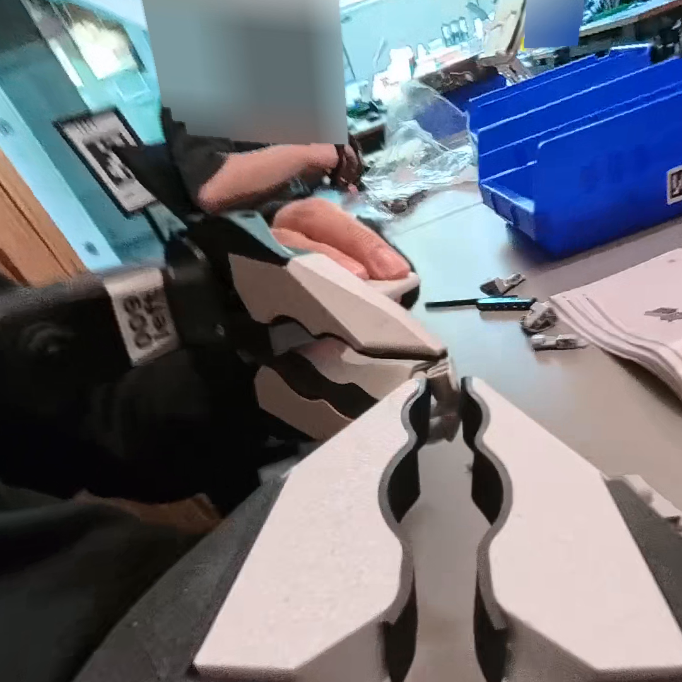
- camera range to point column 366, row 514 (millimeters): 83
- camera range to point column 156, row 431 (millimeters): 377
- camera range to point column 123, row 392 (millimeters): 382
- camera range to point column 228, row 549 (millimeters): 81
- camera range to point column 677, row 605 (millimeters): 58
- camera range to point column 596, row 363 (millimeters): 301
